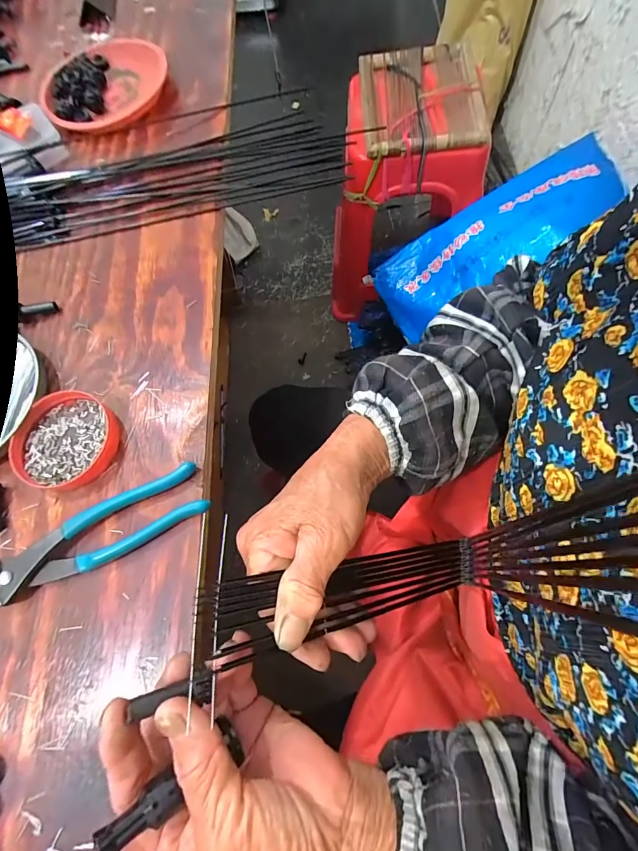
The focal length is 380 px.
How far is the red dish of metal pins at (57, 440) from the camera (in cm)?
31.0
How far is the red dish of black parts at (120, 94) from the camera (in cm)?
46.1
